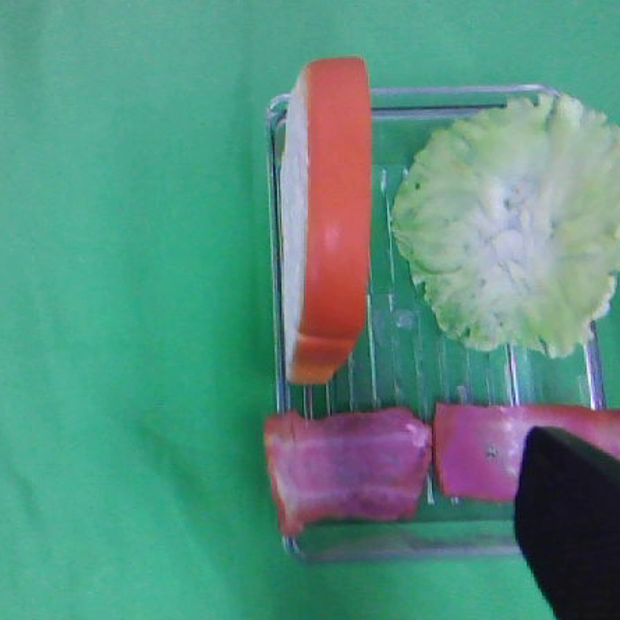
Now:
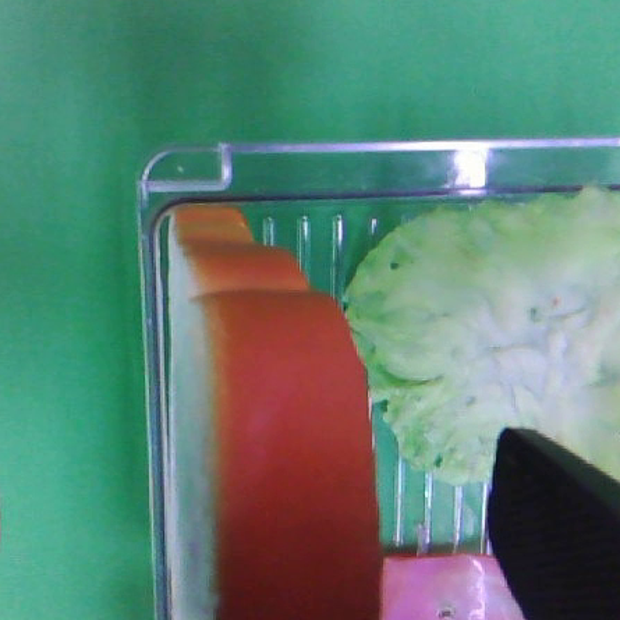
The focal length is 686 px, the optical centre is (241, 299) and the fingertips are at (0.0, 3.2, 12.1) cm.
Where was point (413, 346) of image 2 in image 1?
[437, 245]
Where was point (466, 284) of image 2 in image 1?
[462, 192]
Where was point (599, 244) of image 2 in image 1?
[529, 140]
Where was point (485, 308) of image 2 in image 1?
[478, 208]
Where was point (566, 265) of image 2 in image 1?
[516, 161]
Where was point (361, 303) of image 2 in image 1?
[400, 219]
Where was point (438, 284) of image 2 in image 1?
[445, 196]
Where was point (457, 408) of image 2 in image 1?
[475, 291]
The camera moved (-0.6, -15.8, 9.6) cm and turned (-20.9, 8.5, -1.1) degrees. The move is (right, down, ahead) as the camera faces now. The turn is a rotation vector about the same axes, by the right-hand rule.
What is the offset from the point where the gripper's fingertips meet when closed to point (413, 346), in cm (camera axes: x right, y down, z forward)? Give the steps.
Match in image 1: (437, 245)
Lens distortion: small
Without the rotation = (437, 245) rotated by (20.9, -8.5, 1.1) degrees = (347, -17)
Parallax in y = -17 - 346 = -363 px
Pixels from centre = -17 - 299 = -316 px
Depth = (focal length * move down - pixels from centre * move ahead) / parallax = (686 * (-15.8) - (-316) * 9.6) / (-363) = (-10838.8 - (-3033.6)) / (-363) = -7805.2 / (-363) = 21.5 cm
Right of the camera = (x - centre x) * depth / focal length = (413 - 241) * 21.5 / 686 = 5.4 cm
Down from the camera = (y - centre y) * depth / focal length = (346 - 299) * 21.5 / 686 = 1.5 cm
Offset = (right, down, depth) - fingertips = (5.4, 1.5, 21.5) - (0.0, 3.2, 12.1) = (5.4, -1.7, 9.4) cm
If I closed now, would that point be between the fingertips? no
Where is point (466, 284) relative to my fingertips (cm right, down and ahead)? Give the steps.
Match in image 1: (462, 192)
Lens distortion: small
Without the rotation = (462, 192) rotated by (20.9, -8.5, 1.1) degrees = (379, -79)
Parallax in y = -79 - 284 = -363 px
Pixels from centre = -79 - 299 = -378 px
Depth = (focal length * move down - pixels from centre * move ahead) / parallax = (686 * (-15.8) - (-378) * 9.6) / (-363) = (-10838.8 - (-3628.8)) / (-363) = -7210 / (-363) = 19.9 cm
Right of the camera = (x - centre x) * depth / focal length = (466 - 241) * 19.9 / 686 = 6.5 cm
Down from the camera = (y - centre y) * depth / focal length = (284 - 299) * 19.9 / 686 = -0.4 cm
Offset = (right, down, depth) - fingertips = (6.5, -0.4, 19.9) - (0.0, 3.2, 12.1) = (6.5, -3.6, 7.8) cm
If I closed now, would that point be between the fingertips? no
